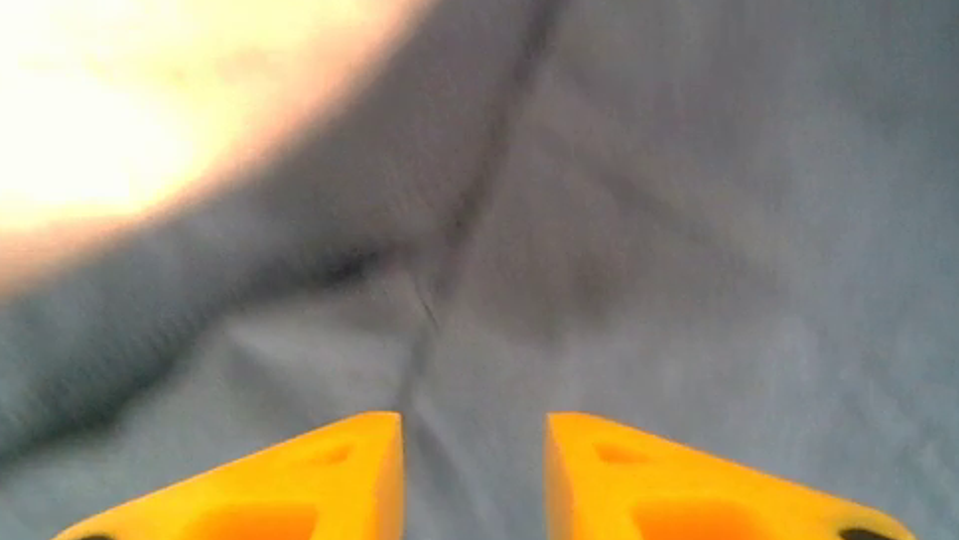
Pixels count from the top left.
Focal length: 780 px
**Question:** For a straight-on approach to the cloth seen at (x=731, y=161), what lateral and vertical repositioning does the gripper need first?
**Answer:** 4.0 centimeters to the right, 1.9 centimeters up

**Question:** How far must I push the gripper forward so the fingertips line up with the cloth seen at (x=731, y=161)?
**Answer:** around 4.0 centimeters

